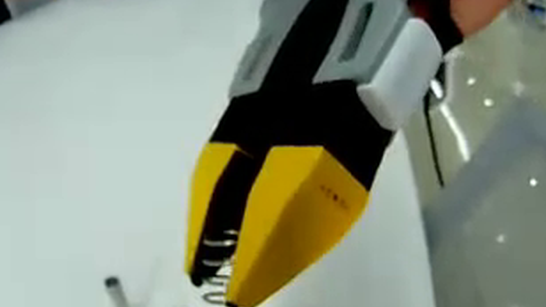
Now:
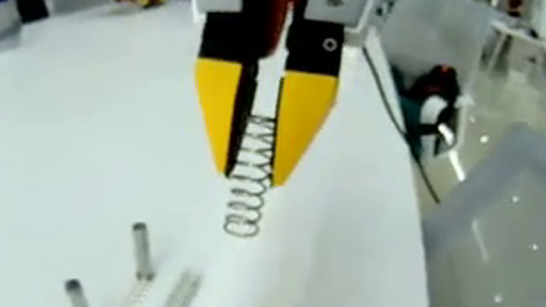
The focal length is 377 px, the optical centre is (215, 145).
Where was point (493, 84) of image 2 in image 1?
hidden
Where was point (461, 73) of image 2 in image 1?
hidden
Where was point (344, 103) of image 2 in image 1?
hidden
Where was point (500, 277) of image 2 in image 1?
[510, 267]
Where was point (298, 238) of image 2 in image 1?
hidden
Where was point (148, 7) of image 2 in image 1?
out of view
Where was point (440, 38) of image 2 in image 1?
out of view
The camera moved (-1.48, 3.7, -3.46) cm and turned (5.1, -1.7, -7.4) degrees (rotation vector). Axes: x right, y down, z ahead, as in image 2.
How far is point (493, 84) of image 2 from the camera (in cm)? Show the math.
Same point in image 1: hidden, so can't triangulate
Depth ≈ 375.8 cm
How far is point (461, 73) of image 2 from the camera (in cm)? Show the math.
Same point in image 1: hidden, so can't triangulate
Depth ≈ 104.2 cm
